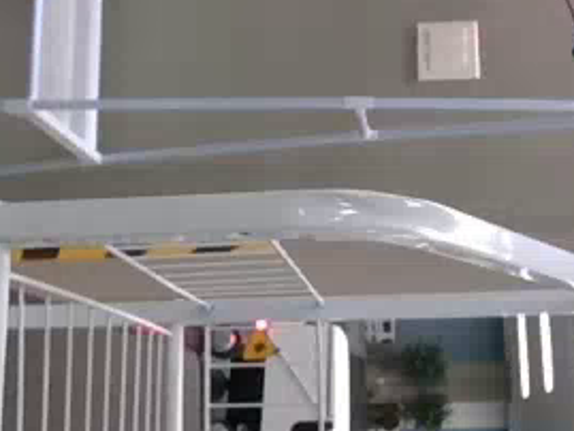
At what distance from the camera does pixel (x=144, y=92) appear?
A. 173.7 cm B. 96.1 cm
A.

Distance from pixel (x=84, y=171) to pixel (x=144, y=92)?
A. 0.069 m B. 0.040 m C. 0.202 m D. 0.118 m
C.

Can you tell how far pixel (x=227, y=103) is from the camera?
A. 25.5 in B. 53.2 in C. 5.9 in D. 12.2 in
B.

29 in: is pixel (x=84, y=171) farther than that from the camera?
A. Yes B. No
A.

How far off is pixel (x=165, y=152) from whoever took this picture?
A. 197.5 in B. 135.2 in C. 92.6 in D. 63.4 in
D.

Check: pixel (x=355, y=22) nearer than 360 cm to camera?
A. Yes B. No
A.

